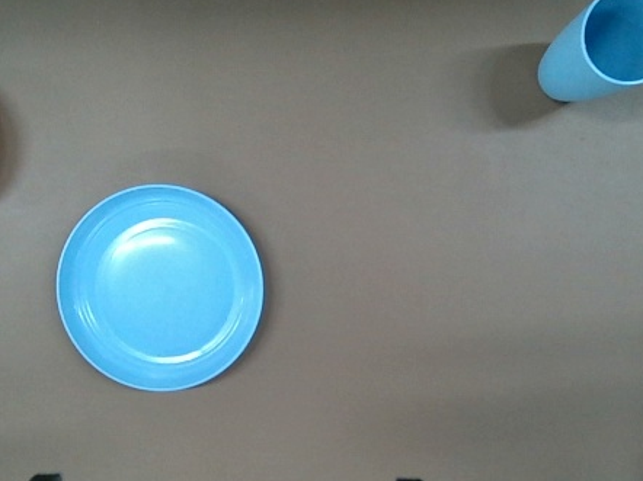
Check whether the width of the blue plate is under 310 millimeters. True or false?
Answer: true
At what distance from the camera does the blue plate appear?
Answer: about 556 millimeters
